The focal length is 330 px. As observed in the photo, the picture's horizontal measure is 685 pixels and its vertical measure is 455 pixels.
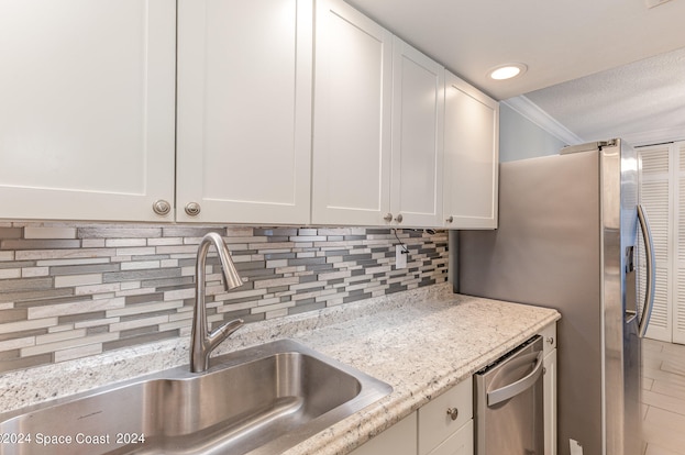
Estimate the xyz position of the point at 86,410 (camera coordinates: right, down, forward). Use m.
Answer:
(-0.66, 0.47, 0.85)

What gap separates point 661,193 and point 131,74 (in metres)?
4.98

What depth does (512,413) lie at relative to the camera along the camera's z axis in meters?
1.28

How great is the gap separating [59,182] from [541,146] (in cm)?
366

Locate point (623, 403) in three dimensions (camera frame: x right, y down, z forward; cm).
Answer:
(137, 86, 160)

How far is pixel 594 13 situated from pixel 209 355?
72.8 inches

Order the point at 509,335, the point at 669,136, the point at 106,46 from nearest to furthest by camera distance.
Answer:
1. the point at 106,46
2. the point at 509,335
3. the point at 669,136

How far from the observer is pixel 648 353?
11.2 feet

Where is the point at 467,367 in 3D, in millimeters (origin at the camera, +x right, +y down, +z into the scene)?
(410, 459, 1075)

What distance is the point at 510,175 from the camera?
1.96m

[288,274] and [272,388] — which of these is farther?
[288,274]

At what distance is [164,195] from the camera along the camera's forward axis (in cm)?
78

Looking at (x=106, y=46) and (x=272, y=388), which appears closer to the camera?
(x=106, y=46)

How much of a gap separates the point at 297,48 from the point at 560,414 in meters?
2.13

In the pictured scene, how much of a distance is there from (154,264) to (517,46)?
5.58ft

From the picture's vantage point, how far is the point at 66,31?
677mm

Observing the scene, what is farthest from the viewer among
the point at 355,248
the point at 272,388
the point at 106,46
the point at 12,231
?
the point at 355,248

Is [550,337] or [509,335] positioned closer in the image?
[509,335]

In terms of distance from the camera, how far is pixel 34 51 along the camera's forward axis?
0.65m

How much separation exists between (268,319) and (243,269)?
239 mm

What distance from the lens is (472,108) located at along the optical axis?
176 centimetres

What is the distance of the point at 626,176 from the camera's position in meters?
1.64

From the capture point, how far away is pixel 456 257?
2260mm
